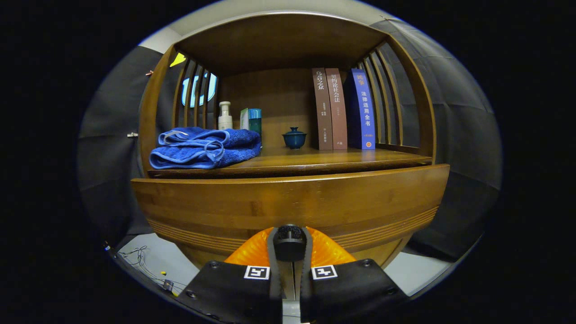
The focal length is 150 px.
(1) How far does the point at (x=263, y=189) lie from the point of view of this shot, in mm? Just the number.
Solution: 143
(2) The point at (x=290, y=206): more than 60 mm from the lens or not?
Solution: yes
(3) Which one's further back, the point at (x=233, y=144) or the point at (x=318, y=187)?
Solution: point at (x=233, y=144)
(4) Range to the point at (x=398, y=97), in mm? Just the number.
Solution: 238
(5) What is the depth value of the point at (x=245, y=175), in mm? Just the number.
Solution: 180
